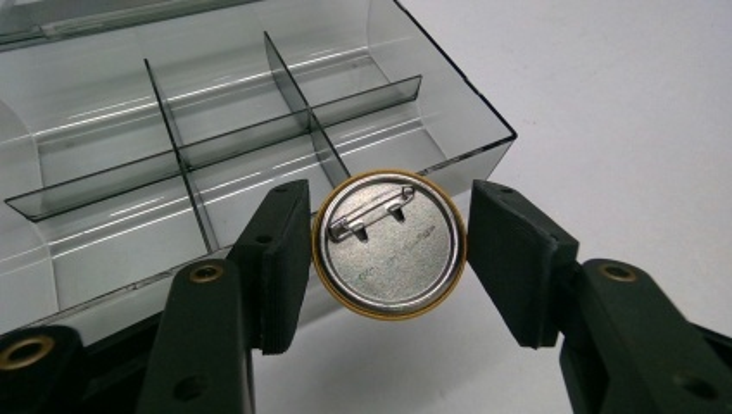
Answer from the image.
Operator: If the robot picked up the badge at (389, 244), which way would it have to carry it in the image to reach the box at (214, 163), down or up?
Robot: up
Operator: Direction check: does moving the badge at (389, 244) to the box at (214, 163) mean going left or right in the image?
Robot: left
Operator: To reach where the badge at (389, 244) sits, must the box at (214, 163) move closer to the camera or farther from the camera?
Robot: closer
